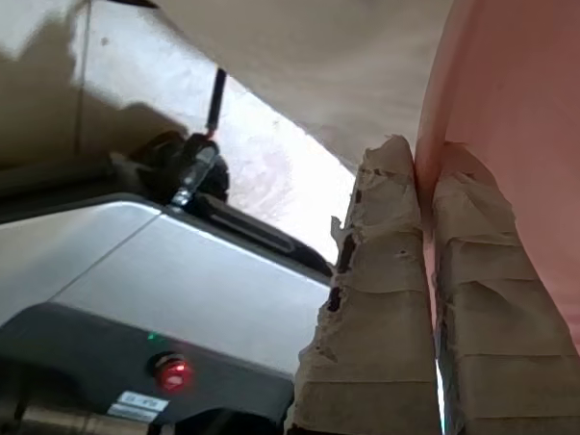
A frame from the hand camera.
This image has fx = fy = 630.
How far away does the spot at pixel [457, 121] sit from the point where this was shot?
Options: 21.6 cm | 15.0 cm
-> 15.0 cm
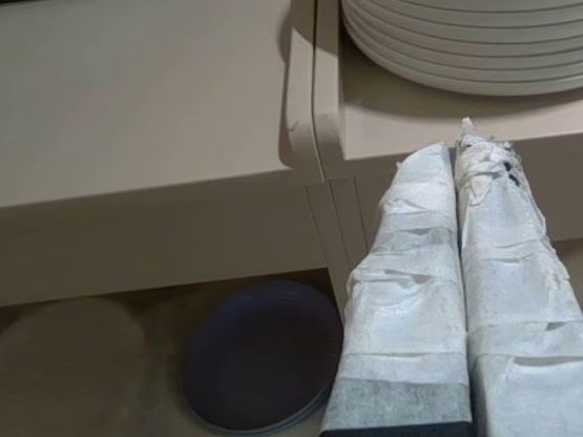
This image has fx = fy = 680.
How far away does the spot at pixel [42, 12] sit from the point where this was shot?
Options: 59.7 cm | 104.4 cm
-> 59.7 cm
